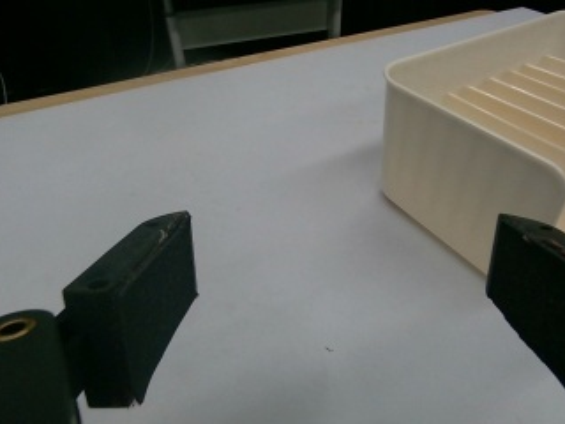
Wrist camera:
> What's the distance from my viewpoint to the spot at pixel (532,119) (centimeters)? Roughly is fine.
24 cm
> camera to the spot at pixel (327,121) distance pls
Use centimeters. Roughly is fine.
36 cm
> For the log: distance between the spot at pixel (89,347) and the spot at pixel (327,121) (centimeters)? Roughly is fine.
32 cm
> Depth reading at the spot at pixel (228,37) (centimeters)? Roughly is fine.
170 cm
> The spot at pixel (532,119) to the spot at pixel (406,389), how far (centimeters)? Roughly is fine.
19 cm
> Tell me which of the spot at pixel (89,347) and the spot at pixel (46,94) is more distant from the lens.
The spot at pixel (46,94)
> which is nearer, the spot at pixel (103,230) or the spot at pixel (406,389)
The spot at pixel (406,389)
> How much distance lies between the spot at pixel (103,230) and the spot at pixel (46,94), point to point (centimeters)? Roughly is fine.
165 cm
